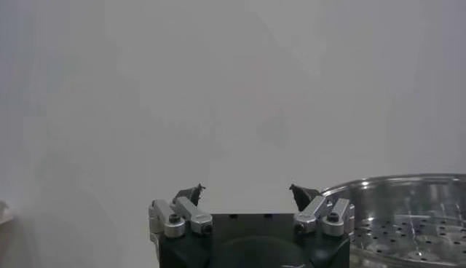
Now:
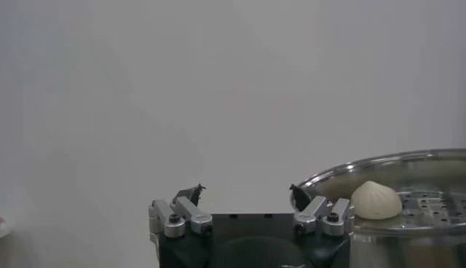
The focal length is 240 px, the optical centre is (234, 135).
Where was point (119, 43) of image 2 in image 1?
[136, 37]
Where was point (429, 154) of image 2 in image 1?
[455, 179]
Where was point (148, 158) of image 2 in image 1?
[155, 155]
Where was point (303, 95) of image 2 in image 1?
[319, 103]
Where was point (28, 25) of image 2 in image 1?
[48, 13]
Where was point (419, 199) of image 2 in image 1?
[437, 226]
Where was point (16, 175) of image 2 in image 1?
[23, 162]
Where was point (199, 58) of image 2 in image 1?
[216, 58]
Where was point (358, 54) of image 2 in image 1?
[380, 66]
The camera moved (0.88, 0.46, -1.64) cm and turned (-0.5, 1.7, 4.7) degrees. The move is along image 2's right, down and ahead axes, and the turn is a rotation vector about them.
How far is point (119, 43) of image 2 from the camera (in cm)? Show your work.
In image 1: (136, 37)
Lens distortion: small
With the camera's turn undone = (136, 37) rotated by (0.5, -1.7, -4.7) degrees = (119, 42)
Shift in y = 42 - 43 = -1 px, too small to triangulate
Depth by eye: about 56.7 cm
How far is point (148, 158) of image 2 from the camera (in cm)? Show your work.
In image 1: (155, 155)
Lens distortion: small
With the camera's turn undone = (155, 155) rotated by (0.5, -1.7, -4.7) degrees = (149, 160)
Shift in y = 160 - 158 = 2 px, too small to triangulate
Depth by eye: about 59.8 cm
